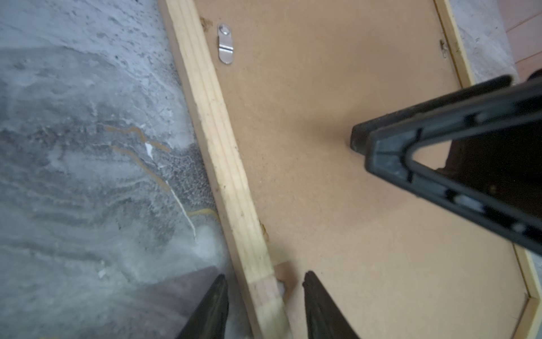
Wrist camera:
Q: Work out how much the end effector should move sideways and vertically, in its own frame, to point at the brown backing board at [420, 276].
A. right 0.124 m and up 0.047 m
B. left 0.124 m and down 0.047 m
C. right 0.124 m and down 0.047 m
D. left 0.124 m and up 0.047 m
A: C. right 0.124 m and down 0.047 m
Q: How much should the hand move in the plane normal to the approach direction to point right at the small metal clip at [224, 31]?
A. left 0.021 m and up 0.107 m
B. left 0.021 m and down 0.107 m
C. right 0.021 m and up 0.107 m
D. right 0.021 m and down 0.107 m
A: A. left 0.021 m and up 0.107 m
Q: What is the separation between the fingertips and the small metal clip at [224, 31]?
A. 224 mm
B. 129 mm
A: B. 129 mm
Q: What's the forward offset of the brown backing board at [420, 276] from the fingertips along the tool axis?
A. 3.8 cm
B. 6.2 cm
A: A. 3.8 cm
